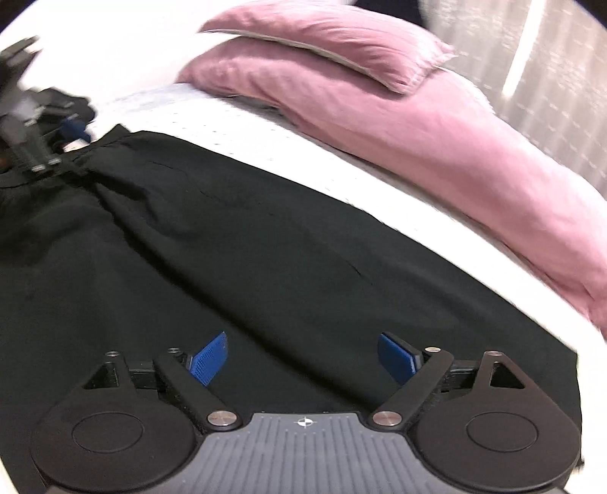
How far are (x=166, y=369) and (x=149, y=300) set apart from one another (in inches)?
6.36

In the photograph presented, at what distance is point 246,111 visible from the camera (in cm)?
59.8

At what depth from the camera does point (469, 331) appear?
26.7cm

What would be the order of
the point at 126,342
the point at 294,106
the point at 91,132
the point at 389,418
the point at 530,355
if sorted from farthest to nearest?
the point at 294,106 → the point at 91,132 → the point at 530,355 → the point at 126,342 → the point at 389,418

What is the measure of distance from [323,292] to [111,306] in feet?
0.62

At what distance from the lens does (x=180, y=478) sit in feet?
0.11

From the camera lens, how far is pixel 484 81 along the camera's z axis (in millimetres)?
1396

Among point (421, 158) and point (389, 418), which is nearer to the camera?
point (389, 418)

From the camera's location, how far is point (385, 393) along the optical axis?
199mm

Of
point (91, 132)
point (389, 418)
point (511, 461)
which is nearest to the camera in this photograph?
point (511, 461)

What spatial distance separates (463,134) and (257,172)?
1.241 ft

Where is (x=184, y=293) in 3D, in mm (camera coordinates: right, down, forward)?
(-104, 22, 218)

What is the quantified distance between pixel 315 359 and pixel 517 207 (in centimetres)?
46.9

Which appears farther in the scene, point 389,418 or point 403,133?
point 403,133

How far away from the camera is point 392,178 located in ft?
1.67

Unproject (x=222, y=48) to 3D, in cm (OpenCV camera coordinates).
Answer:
(-26.1, -65.9, 62.9)

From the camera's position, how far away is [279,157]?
0.46 m

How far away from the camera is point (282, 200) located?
1.106 feet

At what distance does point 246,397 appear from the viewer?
175 millimetres

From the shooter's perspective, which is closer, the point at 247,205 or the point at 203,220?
the point at 203,220

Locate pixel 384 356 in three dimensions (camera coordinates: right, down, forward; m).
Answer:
(0.037, 0.043, 0.129)

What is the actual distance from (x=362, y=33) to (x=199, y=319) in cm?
60.9

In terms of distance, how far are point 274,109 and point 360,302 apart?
608 millimetres
